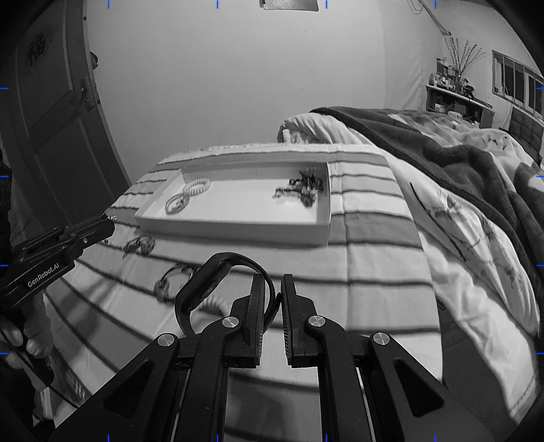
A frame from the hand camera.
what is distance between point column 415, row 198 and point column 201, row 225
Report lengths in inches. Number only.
16.0

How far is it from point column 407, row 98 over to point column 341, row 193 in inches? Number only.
80.1

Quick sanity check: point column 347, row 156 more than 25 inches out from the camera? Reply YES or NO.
NO.

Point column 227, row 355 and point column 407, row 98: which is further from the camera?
point column 407, row 98

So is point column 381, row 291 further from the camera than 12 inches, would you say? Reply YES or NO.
NO.

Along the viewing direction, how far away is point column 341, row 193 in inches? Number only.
11.7

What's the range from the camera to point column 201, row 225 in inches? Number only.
9.7

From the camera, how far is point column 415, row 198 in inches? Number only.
14.0

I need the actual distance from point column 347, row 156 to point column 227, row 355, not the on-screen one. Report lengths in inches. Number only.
16.2

